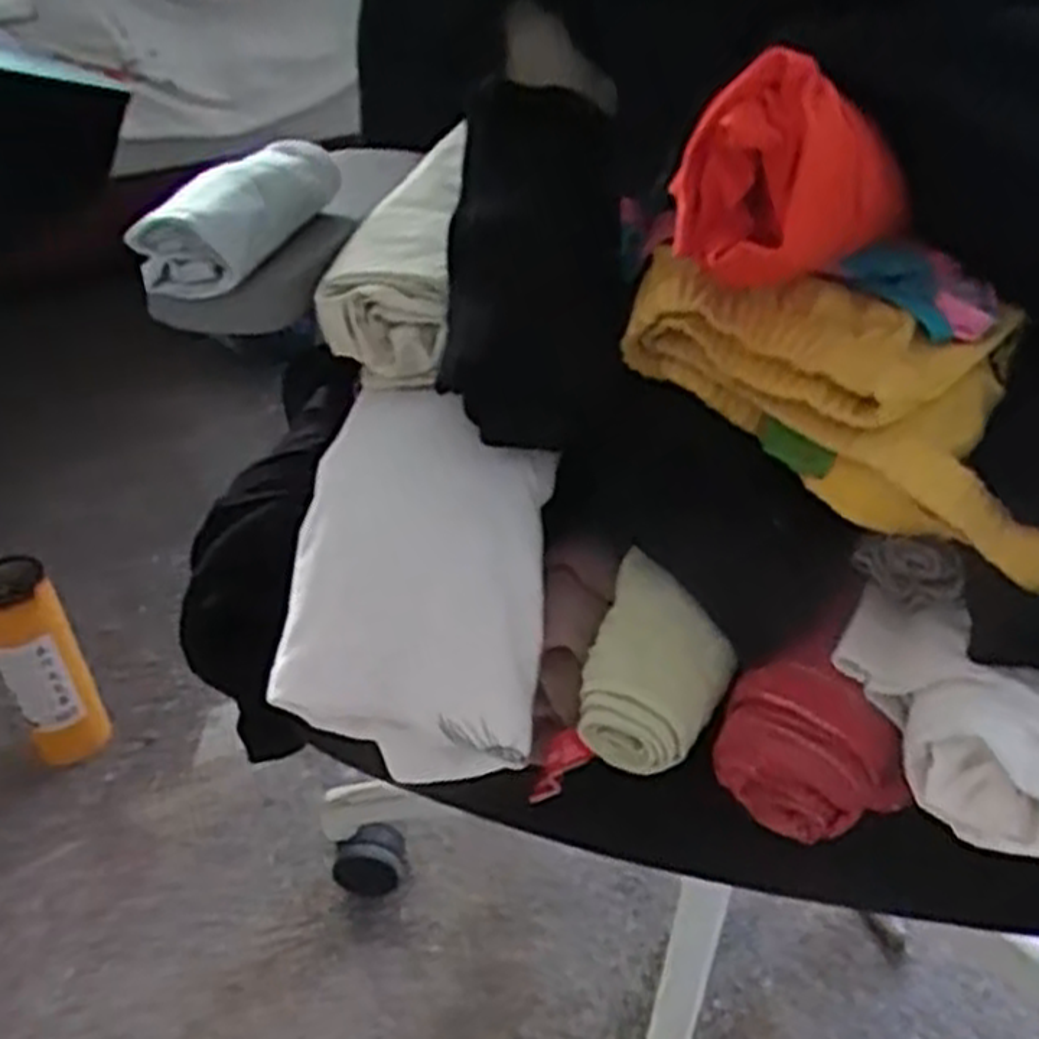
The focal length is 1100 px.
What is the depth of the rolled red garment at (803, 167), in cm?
46.6
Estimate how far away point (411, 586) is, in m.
0.493
